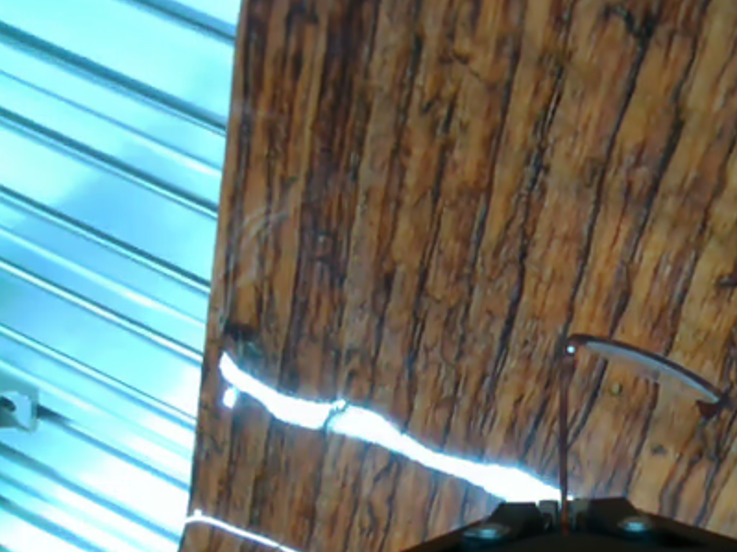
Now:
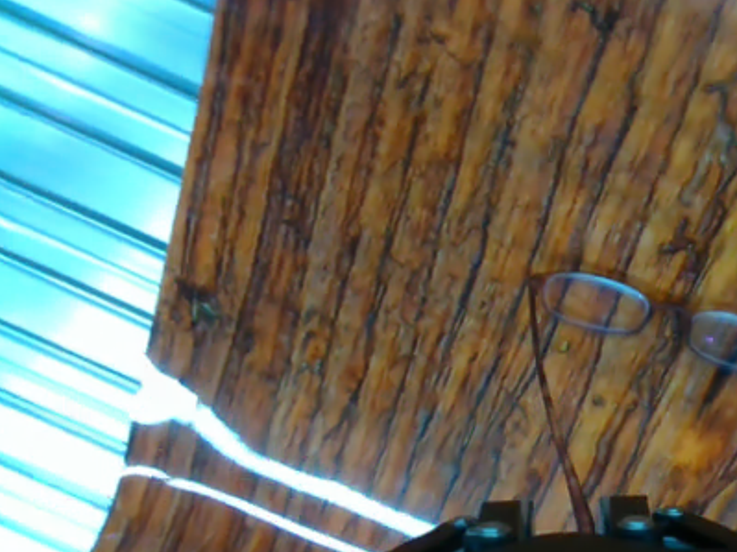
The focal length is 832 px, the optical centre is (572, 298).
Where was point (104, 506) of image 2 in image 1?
[176, 539]
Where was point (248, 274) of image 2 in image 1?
[288, 312]
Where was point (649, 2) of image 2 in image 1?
[692, 2]
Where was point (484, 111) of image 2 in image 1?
[514, 135]
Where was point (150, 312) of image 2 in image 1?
[201, 351]
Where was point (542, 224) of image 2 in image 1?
[583, 256]
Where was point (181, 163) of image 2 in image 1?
[217, 201]
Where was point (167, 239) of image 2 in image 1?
[209, 277]
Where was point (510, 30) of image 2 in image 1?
[537, 44]
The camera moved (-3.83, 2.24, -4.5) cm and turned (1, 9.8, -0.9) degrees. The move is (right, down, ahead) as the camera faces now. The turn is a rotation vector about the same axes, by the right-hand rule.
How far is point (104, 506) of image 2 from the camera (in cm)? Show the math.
Same point in image 1: (176, 539)
Lens distortion: small
Corrected for the turn = (176, 539) rotated by (-1, -9.8, 0.9) degrees = (-24, 573)
Shift in x = -24 − 104 = -128 px
Pixels from centre = -24 − 572 = -596 px
Depth = (focal length × move right − pixels from centre × move ahead) ÷ shift = (832 × (-3.83) − (-596) × (-4.5)) ÷ (-128) = (-3186.56 − 2682) ÷ (-128) = -5868.56 ÷ (-128) = 45.8 cm
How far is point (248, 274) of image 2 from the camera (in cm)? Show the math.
Same point in image 1: (288, 312)
Lens distortion: small
Corrected for the turn = (288, 312) rotated by (-1, -9.8, 0.9) degrees = (117, 322)
Shift in x = 117 − 248 = -131 px
Pixels from centre = 117 − 572 = -455 px
Depth = (focal length × move right − pixels from centre × move ahead) ÷ shift = (832 × (-3.83) − (-455) × (-4.5)) ÷ (-131) = (-3186.56 − 2047.5) ÷ (-131) = -5234.06 ÷ (-131) = 40.0 cm
